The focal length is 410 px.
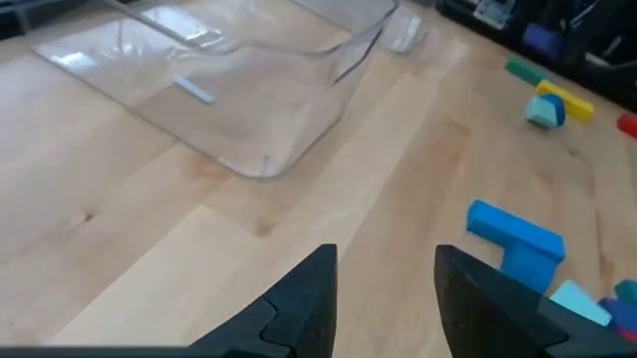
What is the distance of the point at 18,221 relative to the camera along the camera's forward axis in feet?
0.742

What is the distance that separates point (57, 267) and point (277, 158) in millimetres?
154

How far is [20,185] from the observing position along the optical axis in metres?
0.242

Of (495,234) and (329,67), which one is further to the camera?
(495,234)

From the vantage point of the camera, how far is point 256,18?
0.460 m

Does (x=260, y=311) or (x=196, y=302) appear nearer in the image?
(x=260, y=311)

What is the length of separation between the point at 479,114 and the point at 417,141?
0.118 metres

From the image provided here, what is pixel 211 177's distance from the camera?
11.13 inches

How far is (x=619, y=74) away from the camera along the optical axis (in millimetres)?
574

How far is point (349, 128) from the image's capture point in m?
0.363

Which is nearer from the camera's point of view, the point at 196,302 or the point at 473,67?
the point at 196,302

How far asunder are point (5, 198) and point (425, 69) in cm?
41.8

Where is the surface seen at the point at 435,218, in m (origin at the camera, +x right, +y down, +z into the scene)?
(0.090, 0.031, 0.310)

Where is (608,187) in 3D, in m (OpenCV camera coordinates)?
(0.306, 0.008, 0.414)

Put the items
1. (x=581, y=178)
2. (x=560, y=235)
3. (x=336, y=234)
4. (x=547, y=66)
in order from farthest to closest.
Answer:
(x=547, y=66), (x=581, y=178), (x=560, y=235), (x=336, y=234)

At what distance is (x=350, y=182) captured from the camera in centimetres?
31.5

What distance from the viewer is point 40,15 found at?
346mm

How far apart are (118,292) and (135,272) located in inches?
0.53

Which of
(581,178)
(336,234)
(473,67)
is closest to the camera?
(336,234)

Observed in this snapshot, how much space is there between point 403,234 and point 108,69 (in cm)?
25.9

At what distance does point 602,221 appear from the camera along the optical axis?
0.366 m

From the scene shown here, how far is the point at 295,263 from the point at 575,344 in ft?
0.672

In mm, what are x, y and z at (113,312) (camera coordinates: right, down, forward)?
(-100, 66, 205)
